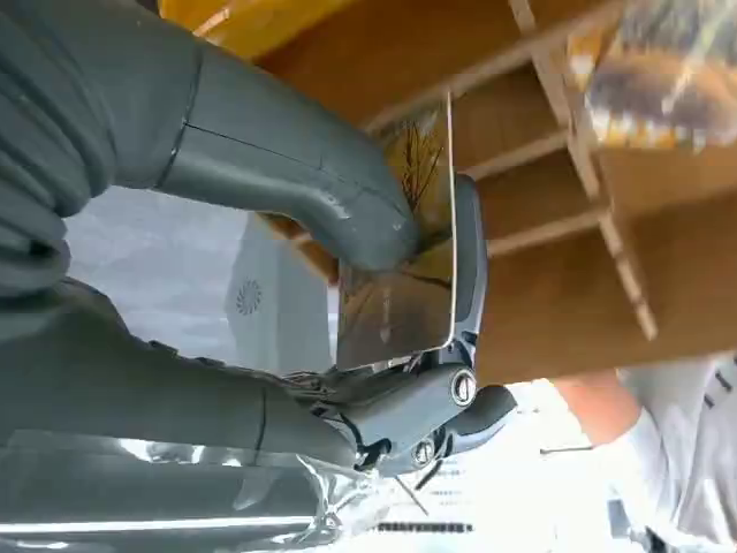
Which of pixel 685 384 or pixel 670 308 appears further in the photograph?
pixel 685 384

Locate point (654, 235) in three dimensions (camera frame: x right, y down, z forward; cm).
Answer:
(12.4, -1.8, 20.5)

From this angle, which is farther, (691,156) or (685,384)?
(685,384)

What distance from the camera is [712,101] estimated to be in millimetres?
158

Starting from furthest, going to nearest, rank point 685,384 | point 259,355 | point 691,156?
point 259,355
point 685,384
point 691,156

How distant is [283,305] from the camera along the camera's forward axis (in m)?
1.319

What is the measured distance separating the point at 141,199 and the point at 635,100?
1968mm

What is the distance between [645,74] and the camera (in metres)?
0.156

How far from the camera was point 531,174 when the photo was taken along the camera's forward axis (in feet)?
0.553

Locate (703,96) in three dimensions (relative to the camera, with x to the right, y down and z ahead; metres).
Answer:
(0.113, -0.061, 0.158)

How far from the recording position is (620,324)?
20.5cm

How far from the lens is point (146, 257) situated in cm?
233.4

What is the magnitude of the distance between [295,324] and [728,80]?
1232mm

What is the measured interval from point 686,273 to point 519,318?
0.074 meters

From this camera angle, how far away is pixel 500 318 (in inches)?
9.45

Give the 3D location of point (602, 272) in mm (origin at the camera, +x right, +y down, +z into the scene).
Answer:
(105, -2, 215)

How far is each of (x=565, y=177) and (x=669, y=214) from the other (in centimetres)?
7.8

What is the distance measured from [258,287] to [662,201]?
1.228 m

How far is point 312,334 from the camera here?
137.1cm

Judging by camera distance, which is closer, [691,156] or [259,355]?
[691,156]

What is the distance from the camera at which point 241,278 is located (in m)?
1.408

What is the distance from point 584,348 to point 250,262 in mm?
1257

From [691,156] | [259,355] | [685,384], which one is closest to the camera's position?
[691,156]
